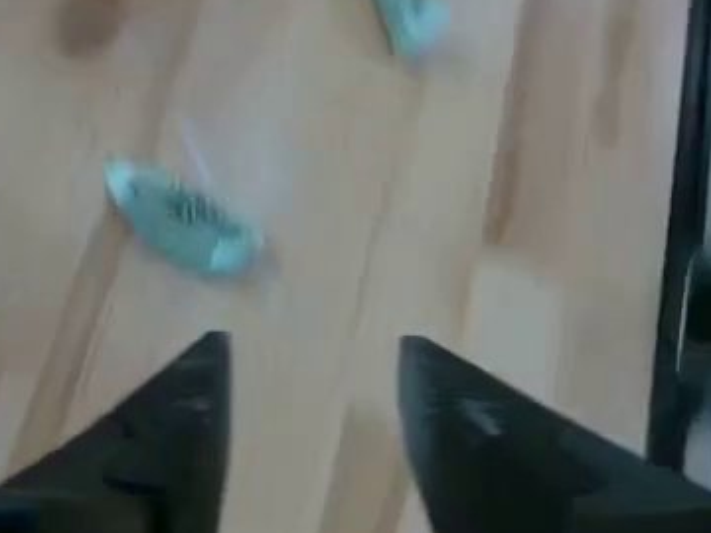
Where in the image can you see a single packet? Answer 'N/A' if you can't see it.
x=182, y=222

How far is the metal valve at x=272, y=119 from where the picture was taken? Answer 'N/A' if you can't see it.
N/A

